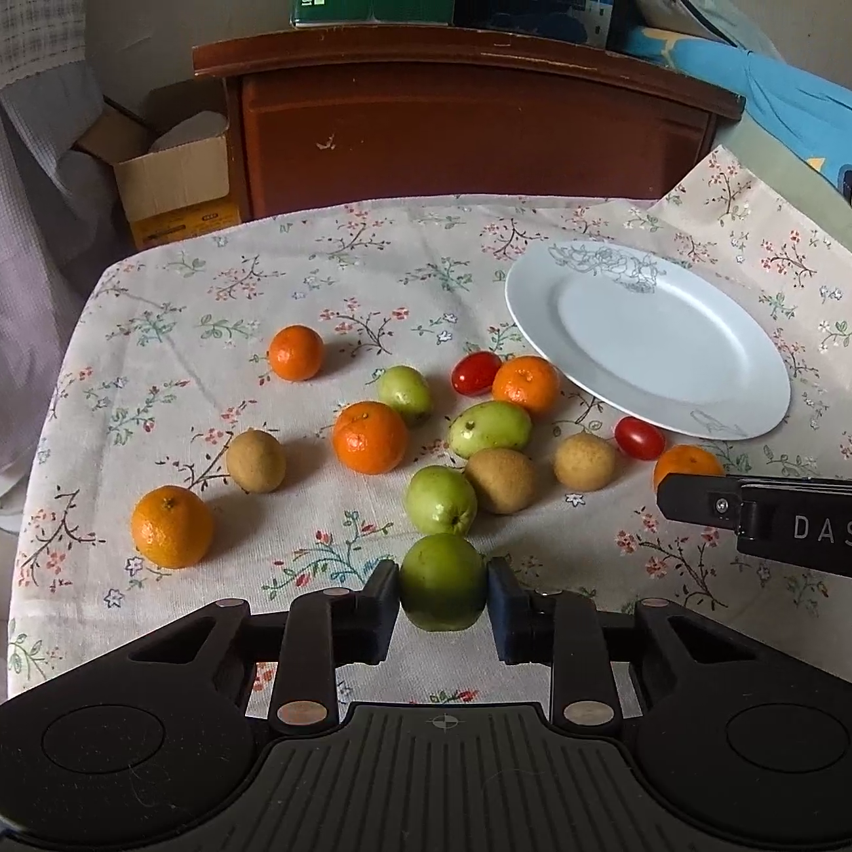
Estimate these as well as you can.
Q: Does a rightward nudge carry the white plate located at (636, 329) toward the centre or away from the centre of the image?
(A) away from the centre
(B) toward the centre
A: (A)
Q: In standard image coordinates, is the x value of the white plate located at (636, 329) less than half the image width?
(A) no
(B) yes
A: (A)
